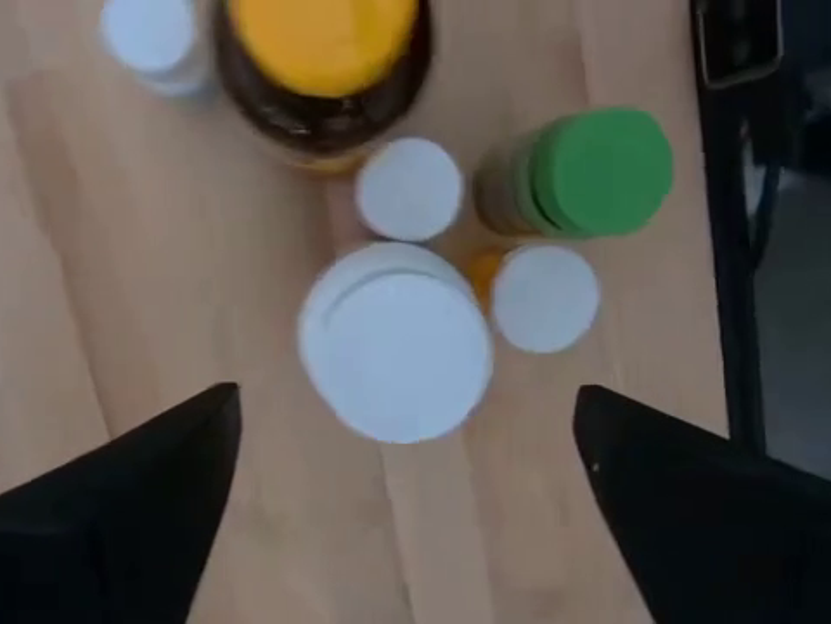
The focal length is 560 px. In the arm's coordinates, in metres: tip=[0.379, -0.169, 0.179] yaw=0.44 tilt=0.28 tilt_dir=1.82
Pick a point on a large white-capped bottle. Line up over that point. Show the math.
Large white-capped bottle: pixel (397, 340)
Going straight down, the gripper lands at: (392, 369)
Offset right in the picture ≈ 0.002 m
Offset up in the picture ≈ 0.008 m
Picture right, in the arm's axes = (cos(yaw), sin(yaw)) = (cos(0.44), sin(0.44)) = (0.905, 0.426)
Picture up, in the arm's axes = (-sin(yaw), cos(yaw)) = (-0.426, 0.905)
Move = offset right × picture right + offset up × picture up = 0.002 × (0.905, 0.426) + 0.008 × (-0.426, 0.905) = (-0.002, 0.008) m
Goal = tip + move = (0.379, -0.169) + (-0.002, 0.008) = (0.377, -0.161) m
Length of the move = √((-0.002)² + 0.008²) = 0.008 m
Lined up to begin with (within 0.02 m)? 0.008 < 0.02, so yes
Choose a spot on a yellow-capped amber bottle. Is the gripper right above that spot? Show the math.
Yellow-capped amber bottle: pixel (321, 61)
Going straight down, the gripper lands at: (392, 369)
Offset right in the picture ≈ -0.020 m
Offset up in the picture ≈ 0.084 m
Picture right, in the arm's axes = (cos(yaw), sin(yaw)) = (cos(0.44), sin(0.44)) = (0.905, 0.426)
Picture up, in the arm's axes = (-sin(yaw), cos(yaw)) = (-0.426, 0.905)
Move = offset right × picture right + offset up × picture up = -0.020 × (0.905, 0.426) + 0.084 × (-0.426, 0.905) = (-0.054, 0.068) m
Goal = tip + move = (0.379, -0.169) + (-0.054, 0.068) = (0.325, -0.101) m
Length of the move = √((-0.054)² + 0.068²) = 0.087 m
Lined up (within 0.02 m)? 0.087 ≥ 0.02, so no
